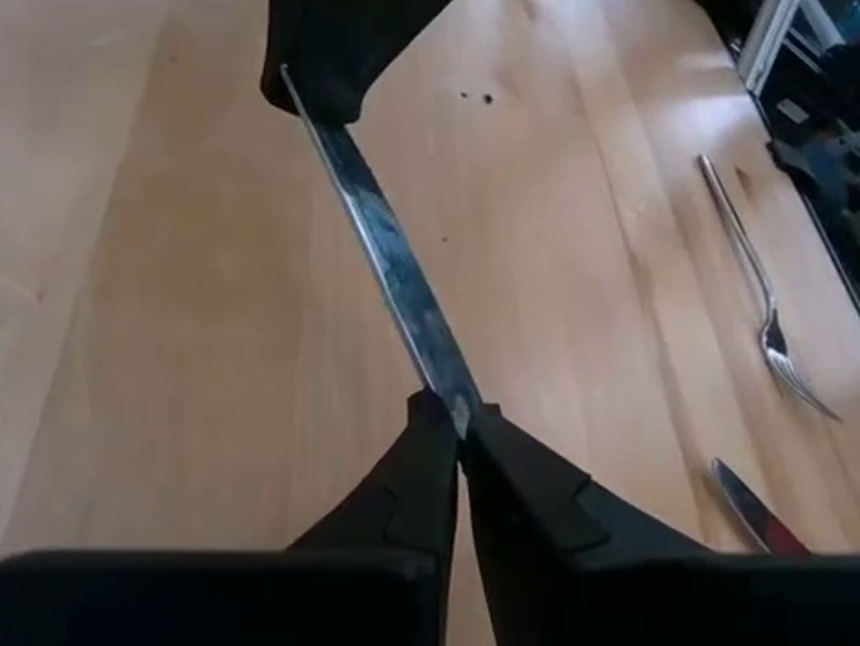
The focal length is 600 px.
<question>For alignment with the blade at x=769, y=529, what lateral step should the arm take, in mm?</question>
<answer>113 millimetres to the right.</answer>
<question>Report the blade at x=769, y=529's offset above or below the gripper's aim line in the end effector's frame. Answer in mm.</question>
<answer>82 millimetres down.</answer>
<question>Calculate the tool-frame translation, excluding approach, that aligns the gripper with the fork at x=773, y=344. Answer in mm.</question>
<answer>160 millimetres to the right and 50 millimetres down.</answer>
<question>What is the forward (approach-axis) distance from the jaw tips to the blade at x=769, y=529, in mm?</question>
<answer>71 millimetres.</answer>
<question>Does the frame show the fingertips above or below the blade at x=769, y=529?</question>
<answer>Above.</answer>
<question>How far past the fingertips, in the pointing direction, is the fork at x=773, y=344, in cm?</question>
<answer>16.4 centimetres.</answer>
